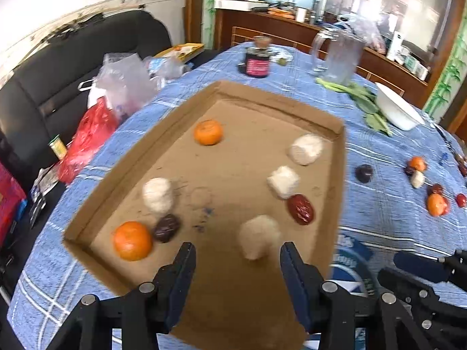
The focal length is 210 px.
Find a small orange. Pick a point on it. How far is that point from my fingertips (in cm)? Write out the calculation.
Where the fingertips would meet: at (238, 246), depth ≈ 13.1 cm
Small orange: at (208, 131), depth ≈ 22.9 cm
Ahead = object depth - fingertip depth = 22.9 - 13.1 = 9.8 cm
Right of the fingertips ≈ -3.4 cm
Down from the fingertips ≈ -10.4 cm
Total distance = √(ahead² + right² + down²) = √(9.8² + (-3.4)² + (-10.4)²) = 14.7 cm
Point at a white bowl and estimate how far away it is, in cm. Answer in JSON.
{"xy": [396, 108], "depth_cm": 32.1}
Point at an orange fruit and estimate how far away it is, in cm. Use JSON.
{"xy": [131, 238], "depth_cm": 14.5}
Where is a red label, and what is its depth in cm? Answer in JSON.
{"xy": [257, 67], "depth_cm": 36.9}
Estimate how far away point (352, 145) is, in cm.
29.1
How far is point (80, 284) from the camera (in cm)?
13.3
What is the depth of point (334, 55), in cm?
36.0
